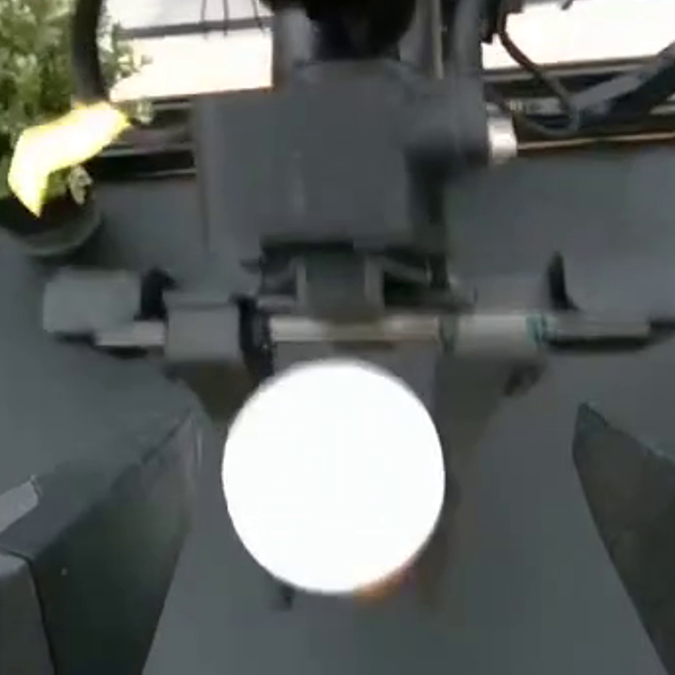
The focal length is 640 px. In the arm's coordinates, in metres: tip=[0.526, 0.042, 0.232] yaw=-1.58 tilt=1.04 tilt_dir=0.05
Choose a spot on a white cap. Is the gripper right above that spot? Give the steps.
White cap: at (332, 462)
Spot straight below the gripper: (390, 495)
Gap right in the picture ≈ -0.011 m
Gap up in the picture ≈ 0.008 m
Picture right, in the arm's axes = (cos(yaw), sin(yaw)) = (cos(-1.58), sin(-1.58)) = (-0.009, -1.000)
Picture up, in the arm's axes = (-sin(yaw), cos(yaw)) = (1.000, -0.009)
Move = gap right × picture right + gap up × picture up = -0.011 × (-0.009, -1.000) + 0.008 × (1.000, -0.009) = (0.008, 0.011) m
Goal = tip + move = (0.526, 0.042) + (0.008, 0.011) = (0.534, 0.053) m
Length of the move = √(0.008² + 0.011²) = 0.014 m
Lined up (within 0.02 m)? 0.014 < 0.02, so yes
